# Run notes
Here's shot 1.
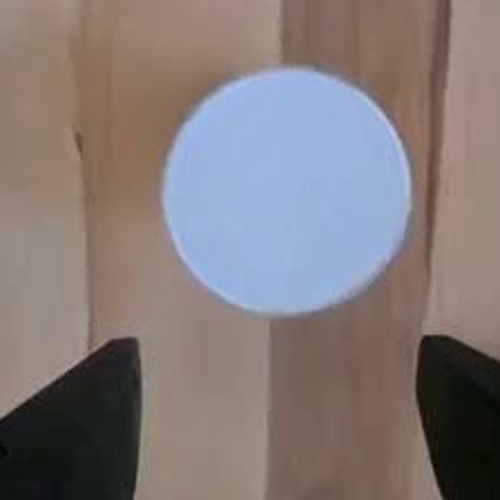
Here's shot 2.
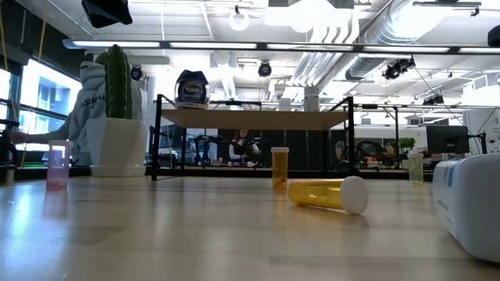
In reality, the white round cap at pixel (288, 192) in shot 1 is four centimetres wide.
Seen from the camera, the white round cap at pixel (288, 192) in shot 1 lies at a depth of thirteen centimetres.
